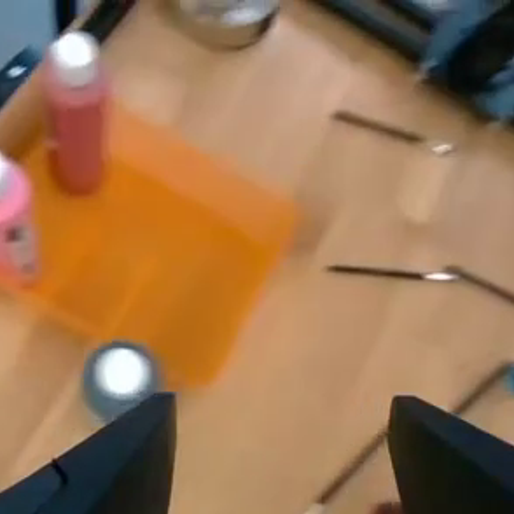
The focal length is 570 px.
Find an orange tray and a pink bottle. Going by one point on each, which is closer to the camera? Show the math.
Orange tray: at (159, 250), depth ≈ 52.6 cm
Pink bottle: at (74, 79), depth ≈ 38.4 cm
Comparison: 38.4 < 52.6
Answer: pink bottle
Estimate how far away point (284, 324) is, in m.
0.535
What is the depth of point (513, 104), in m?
0.644
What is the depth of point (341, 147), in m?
0.605
